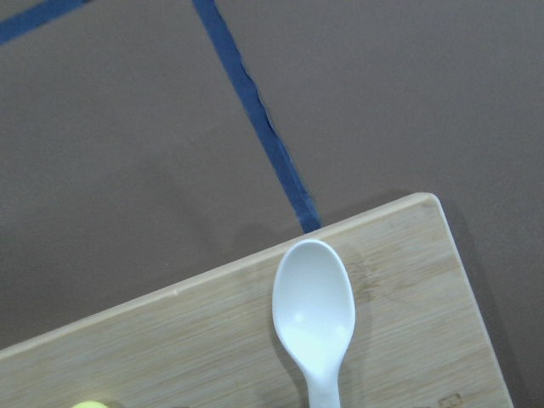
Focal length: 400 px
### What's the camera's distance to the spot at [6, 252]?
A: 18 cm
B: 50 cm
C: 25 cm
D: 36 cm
A

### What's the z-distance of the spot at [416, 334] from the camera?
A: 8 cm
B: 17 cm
B

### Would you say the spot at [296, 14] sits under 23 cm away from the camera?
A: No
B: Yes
B

